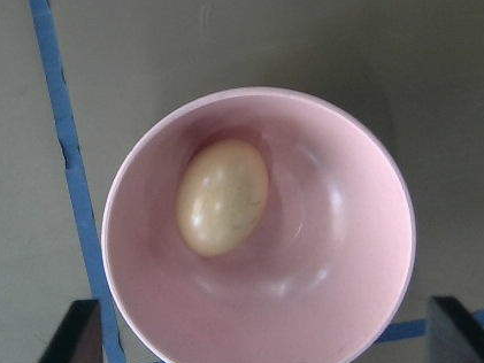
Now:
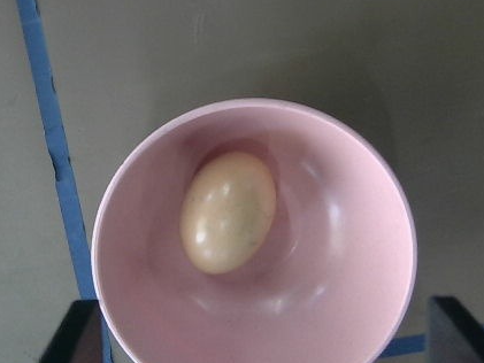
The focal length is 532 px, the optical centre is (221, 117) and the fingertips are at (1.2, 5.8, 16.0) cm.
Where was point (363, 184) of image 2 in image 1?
[364, 171]
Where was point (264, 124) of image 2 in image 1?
[261, 112]
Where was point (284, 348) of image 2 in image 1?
[288, 330]
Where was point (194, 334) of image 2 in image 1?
[200, 317]
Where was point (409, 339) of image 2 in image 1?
[408, 324]
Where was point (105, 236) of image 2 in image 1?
[114, 223]
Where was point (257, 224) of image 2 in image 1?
[249, 208]
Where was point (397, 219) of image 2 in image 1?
[397, 206]
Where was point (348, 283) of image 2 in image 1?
[349, 267]
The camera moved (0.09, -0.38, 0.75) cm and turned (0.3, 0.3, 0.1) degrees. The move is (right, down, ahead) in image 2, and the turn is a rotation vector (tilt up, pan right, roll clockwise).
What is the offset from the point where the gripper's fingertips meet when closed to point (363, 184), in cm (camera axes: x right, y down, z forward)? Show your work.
In image 1: (364, 171)
Lens distortion: small
Corrected for the turn = (364, 171) rotated by (-0.3, -0.3, -0.1) degrees = (361, 173)
Parallax in y = 173 - 184 = -11 px
Pixels from centre = 173 - 117 = 56 px
Depth = (focal length × move down - pixels from centre × move ahead) / parallax = (532 × (-0.38) - 56 × 0.75) / (-11) = (-202.16 - 42) / (-11) = -244.16 / (-11) = 22.2 cm
Right of the camera = (x - centre x) × depth / focal length = (363 - 221) × 22.2 / 532 = 5.9 cm
Down from the camera = (y - centre y) × depth / focal length = (184 - 117) × 22.2 / 532 = 2.8 cm
From the fingertips = (right, down, depth) - fingertips = (5.9, 2.8, 22.2) - (1.2, 5.8, 16.0) = (4.7, -3.0, 6.2) cm
Between the fingers? no
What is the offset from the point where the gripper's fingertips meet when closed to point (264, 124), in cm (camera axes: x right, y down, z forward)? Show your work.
In image 1: (261, 112)
Lens distortion: small
Corrected for the turn = (261, 112) rotated by (-0.3, -0.3, -0.1) degrees = (258, 115)
Parallax in y = 115 - 124 = -9 px, too small to triangulate
Depth ≈ 23.2 cm
Right of the camera = (x - centre x) × depth / focal length = (264 - 221) × 23.2 / 532 = 1.9 cm
Down from the camera = (y - centre y) × depth / focal length = (124 - 117) × 23.2 / 532 = 0.3 cm
From the fingertips = (right, down, depth) - fingertips = (1.9, 0.3, 23.2) - (1.2, 5.8, 16.0) = (0.7, -5.5, 7.2) cm
Between the fingers? no
